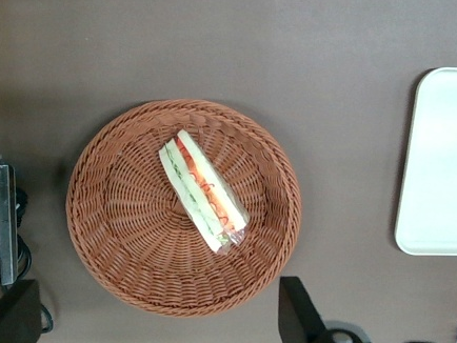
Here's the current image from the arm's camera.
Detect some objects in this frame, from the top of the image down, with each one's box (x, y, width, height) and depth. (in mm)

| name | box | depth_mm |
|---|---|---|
| brown wicker basket | [66, 100, 235, 217] | 560 |
| wrapped sandwich | [159, 130, 91, 124] | 454 |

